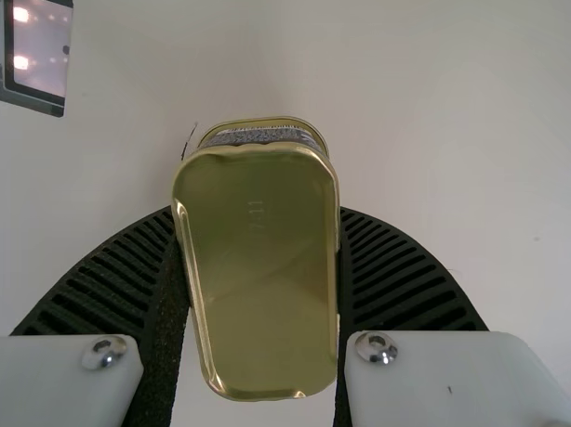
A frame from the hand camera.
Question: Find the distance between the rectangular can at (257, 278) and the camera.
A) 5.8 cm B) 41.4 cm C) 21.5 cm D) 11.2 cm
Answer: D

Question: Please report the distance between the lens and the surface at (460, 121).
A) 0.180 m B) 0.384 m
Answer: A

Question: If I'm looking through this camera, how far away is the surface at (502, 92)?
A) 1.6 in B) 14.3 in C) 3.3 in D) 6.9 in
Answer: D

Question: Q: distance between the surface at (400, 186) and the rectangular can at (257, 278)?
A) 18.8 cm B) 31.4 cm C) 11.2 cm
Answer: C

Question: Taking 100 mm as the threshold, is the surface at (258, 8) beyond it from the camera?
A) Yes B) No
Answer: A

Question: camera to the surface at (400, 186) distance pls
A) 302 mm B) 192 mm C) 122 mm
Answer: B

